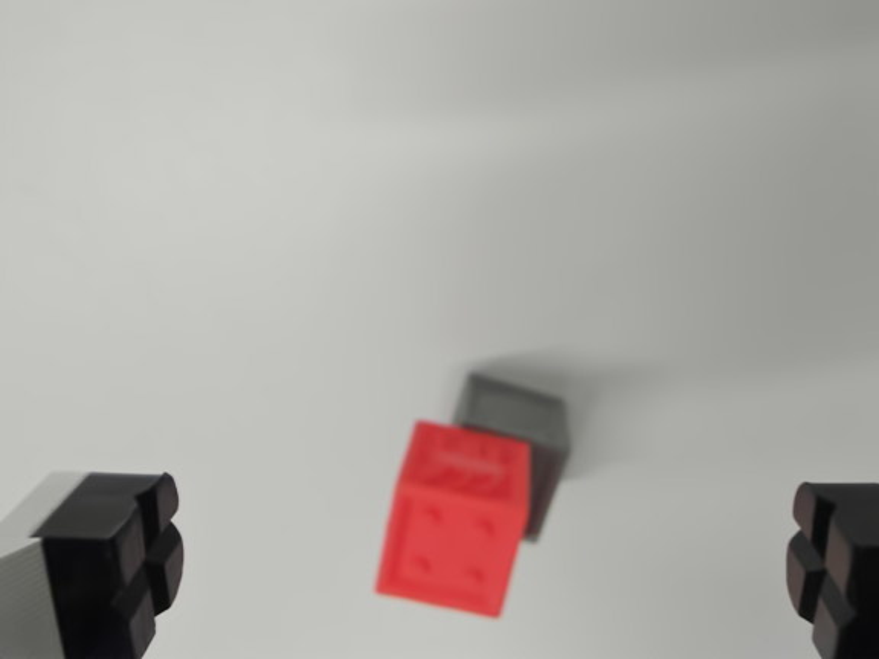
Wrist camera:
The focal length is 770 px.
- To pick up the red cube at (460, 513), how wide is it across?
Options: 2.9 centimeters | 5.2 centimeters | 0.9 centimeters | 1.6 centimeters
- 5.2 centimeters
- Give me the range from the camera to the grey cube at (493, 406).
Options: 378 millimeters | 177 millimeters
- 378 millimeters
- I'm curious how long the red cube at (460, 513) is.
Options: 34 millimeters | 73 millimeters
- 73 millimeters
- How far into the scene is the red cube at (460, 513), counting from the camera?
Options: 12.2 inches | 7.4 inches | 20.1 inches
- 12.2 inches
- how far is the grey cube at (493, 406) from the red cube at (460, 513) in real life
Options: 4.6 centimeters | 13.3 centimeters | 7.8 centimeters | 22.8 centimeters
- 7.8 centimeters
